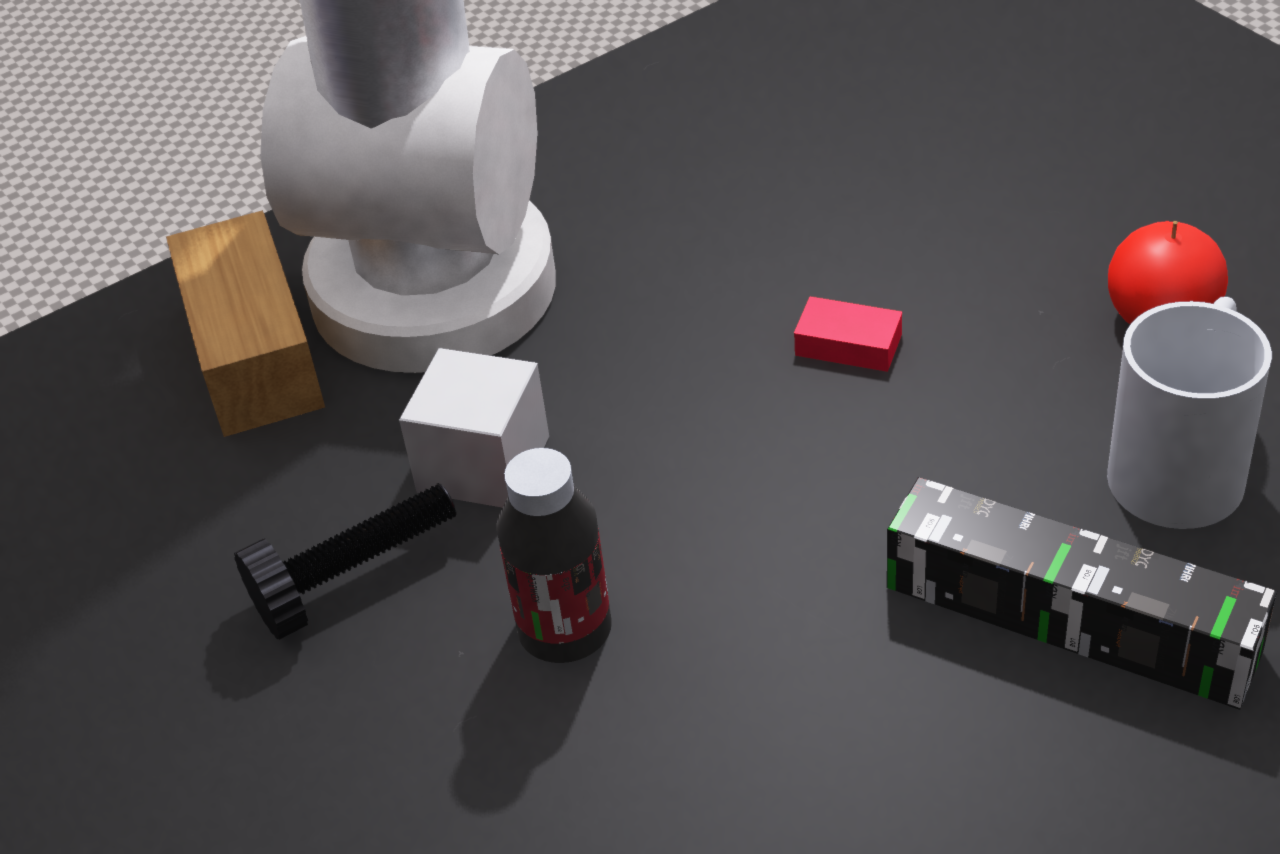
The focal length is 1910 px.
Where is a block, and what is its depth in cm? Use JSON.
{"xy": [848, 333], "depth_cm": 104.5}
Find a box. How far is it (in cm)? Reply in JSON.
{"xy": [1080, 591], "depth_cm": 86.7}
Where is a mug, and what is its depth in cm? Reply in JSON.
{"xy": [1182, 433], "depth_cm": 90.2}
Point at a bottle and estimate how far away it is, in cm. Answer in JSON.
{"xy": [552, 559], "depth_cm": 86.7}
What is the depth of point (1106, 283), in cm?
108.1
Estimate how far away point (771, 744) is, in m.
0.88
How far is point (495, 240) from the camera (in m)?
1.03
